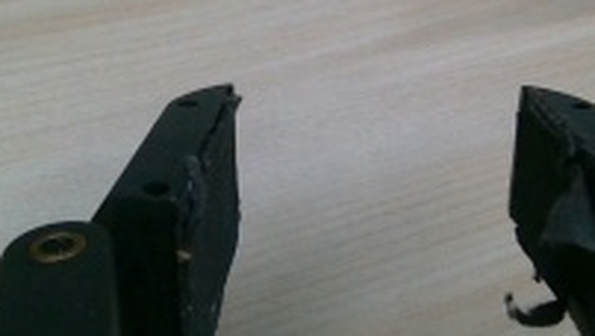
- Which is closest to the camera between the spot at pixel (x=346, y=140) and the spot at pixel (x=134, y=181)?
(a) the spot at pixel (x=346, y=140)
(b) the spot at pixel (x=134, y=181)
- b
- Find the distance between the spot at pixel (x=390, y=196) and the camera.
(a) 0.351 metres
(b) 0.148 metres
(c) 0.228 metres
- b
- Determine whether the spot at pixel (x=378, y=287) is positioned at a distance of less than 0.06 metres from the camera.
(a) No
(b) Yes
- a
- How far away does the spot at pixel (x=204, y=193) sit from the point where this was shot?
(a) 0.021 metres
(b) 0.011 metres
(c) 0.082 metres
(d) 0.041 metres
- c
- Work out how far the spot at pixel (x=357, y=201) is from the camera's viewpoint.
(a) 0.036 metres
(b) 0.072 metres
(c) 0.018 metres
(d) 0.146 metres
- d
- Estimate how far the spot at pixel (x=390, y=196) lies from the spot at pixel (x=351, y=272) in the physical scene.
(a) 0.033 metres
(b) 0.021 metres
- b
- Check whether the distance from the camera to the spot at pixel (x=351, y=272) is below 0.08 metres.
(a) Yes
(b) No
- b
